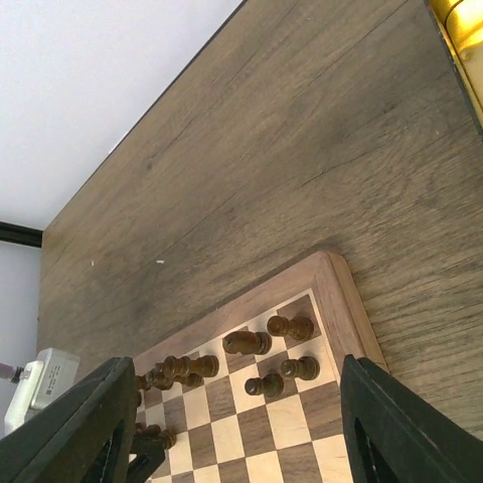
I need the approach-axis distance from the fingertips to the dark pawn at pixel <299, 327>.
14.0 cm ahead.
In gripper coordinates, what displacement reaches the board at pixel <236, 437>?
The hand-frame displacement from the fingertips to the board at pixel <236, 437> is 0.1 cm to the right, 18.4 cm down and 13.1 cm forward.
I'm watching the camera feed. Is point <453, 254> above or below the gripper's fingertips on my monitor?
In the image, point <453, 254> is above the gripper's fingertips.
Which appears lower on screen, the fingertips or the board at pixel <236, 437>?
In the 2D image, the board at pixel <236, 437> appears lower than the fingertips.
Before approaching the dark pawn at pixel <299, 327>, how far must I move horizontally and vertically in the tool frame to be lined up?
It's 4.1 cm to the right and 9.0 cm down in the gripper's frame.
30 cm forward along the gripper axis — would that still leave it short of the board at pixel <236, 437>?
no
